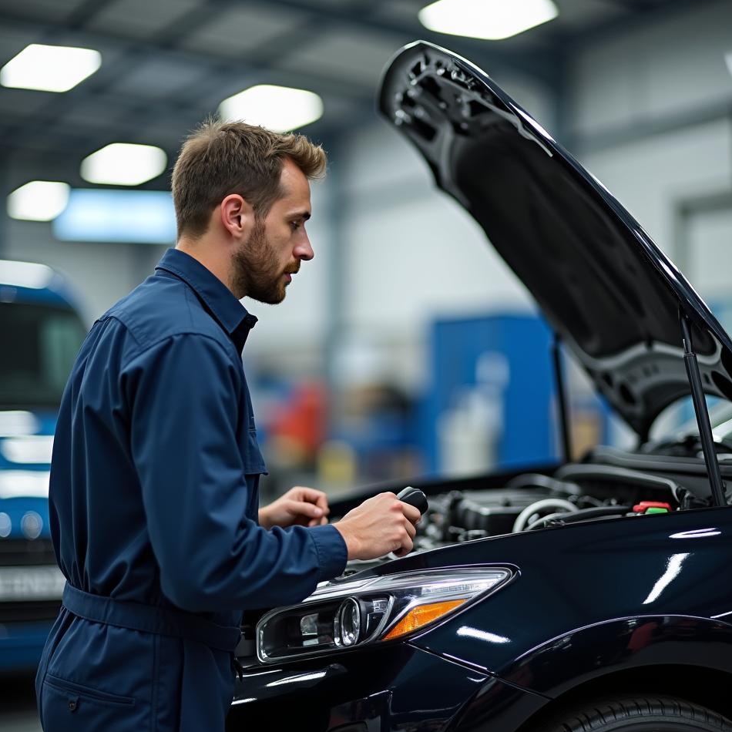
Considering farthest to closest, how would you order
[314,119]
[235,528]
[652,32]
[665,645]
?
[314,119] → [652,32] → [665,645] → [235,528]

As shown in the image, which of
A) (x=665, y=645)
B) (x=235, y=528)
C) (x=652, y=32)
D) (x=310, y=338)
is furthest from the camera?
(x=310, y=338)

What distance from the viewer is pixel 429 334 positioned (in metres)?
10.4

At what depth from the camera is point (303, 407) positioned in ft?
45.8

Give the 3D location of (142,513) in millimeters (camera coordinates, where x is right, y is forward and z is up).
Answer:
(-358, 1485, -237)

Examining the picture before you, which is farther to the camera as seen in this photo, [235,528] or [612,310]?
[612,310]

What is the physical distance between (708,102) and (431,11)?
8.87ft

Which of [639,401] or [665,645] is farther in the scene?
[639,401]

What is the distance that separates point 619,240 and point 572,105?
854cm

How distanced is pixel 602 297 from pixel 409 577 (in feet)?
4.26

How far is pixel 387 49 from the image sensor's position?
398 inches

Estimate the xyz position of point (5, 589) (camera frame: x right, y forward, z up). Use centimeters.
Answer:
(-139, 358, -86)

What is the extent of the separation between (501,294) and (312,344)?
496cm

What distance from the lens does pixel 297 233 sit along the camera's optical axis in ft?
5.43

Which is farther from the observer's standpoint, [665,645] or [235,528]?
[665,645]

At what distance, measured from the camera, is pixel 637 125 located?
937 cm

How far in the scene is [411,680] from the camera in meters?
1.61

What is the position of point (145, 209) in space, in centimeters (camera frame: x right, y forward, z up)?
(-261, 1095, 184)

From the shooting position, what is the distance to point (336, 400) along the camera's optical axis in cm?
1413

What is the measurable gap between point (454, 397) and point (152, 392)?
8.77 m

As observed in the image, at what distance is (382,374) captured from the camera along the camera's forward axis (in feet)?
44.1

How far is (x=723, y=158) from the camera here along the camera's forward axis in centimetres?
846

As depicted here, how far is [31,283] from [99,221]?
5.99 m
